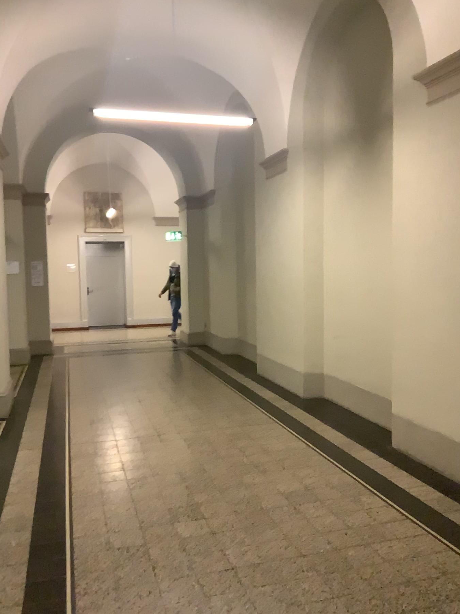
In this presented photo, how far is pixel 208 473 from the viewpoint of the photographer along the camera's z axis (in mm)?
4180

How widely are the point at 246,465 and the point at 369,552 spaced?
144 cm

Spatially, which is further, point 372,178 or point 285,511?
point 372,178

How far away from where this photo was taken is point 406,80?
438cm

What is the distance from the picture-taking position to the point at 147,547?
3102mm

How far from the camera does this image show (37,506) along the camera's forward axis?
3.65 m

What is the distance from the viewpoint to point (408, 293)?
4.40 meters

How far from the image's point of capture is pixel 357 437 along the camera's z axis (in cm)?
491

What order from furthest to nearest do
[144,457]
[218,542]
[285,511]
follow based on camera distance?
1. [144,457]
2. [285,511]
3. [218,542]

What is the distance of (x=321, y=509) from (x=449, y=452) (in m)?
1.10

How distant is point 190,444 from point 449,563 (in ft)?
7.97

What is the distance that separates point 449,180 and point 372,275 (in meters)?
1.16

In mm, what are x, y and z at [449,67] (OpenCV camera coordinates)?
(1540, -1675, 3808)

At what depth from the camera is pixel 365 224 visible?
4.85m

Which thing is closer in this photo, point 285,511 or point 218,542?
point 218,542

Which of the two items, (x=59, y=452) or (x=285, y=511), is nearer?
(x=285, y=511)

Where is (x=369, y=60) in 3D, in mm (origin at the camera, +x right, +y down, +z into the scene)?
(1218, -2143, 4719)

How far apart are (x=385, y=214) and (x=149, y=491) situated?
291cm

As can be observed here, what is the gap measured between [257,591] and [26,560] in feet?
4.19

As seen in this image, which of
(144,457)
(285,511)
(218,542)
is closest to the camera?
(218,542)

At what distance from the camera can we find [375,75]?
15.2 ft

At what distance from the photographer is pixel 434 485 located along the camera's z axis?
153 inches

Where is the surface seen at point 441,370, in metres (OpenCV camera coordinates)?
(1.55, 0.47, 4.03)
